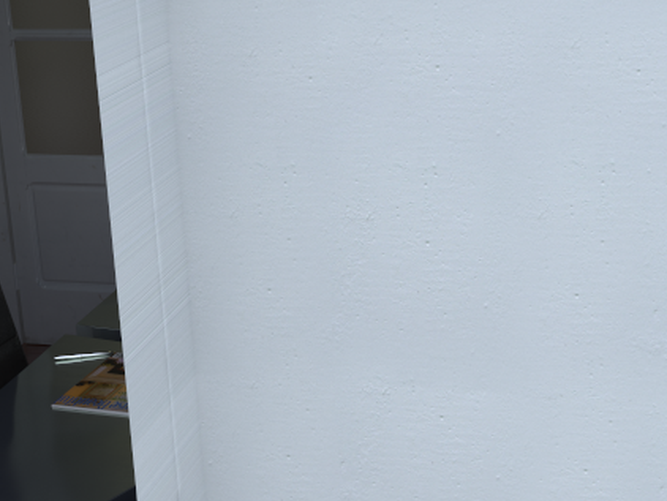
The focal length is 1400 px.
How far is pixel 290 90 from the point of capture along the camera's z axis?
1.63m

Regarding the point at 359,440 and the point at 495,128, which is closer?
the point at 495,128

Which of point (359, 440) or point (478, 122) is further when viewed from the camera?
point (359, 440)

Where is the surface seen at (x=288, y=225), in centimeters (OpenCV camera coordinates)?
(-5, -3, 168)

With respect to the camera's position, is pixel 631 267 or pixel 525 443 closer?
pixel 631 267

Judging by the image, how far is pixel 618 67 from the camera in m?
1.52

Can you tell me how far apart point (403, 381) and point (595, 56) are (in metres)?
0.46

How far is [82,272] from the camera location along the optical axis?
5130mm

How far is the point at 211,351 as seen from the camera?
1.77 meters

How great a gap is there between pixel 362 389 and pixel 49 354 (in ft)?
6.07

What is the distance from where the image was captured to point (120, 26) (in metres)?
1.51

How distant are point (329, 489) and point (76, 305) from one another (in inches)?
138

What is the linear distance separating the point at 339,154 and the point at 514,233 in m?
0.22

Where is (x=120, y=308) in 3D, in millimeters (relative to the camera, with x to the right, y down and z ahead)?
(-233, 64, 1544)

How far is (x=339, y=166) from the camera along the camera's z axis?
1643mm

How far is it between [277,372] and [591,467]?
401 millimetres

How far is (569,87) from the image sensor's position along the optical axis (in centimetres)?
154

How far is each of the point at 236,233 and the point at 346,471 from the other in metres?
0.34

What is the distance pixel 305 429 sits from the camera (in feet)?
5.80

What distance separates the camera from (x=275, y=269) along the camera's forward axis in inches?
67.2

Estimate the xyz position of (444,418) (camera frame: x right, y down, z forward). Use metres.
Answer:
(0.14, 0.20, 1.71)
